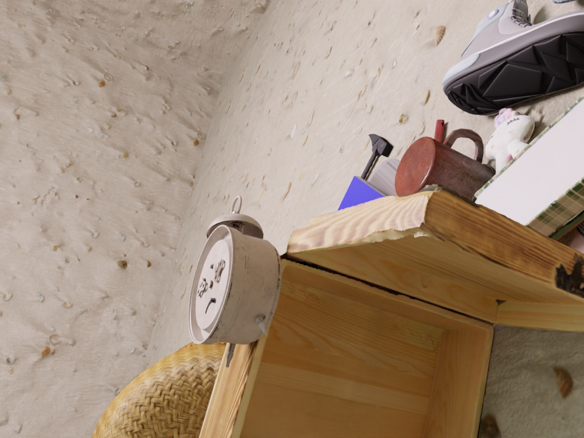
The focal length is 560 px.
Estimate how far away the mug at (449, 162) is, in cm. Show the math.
Opposite edges: (396, 171), (495, 171)
Physical size ~ 13.0 cm
Size in pixels = 495 - 396 = 99 px
Distance = focal length * physical size / size in pixels = 560 * 13.0 / 99 = 73.5 cm
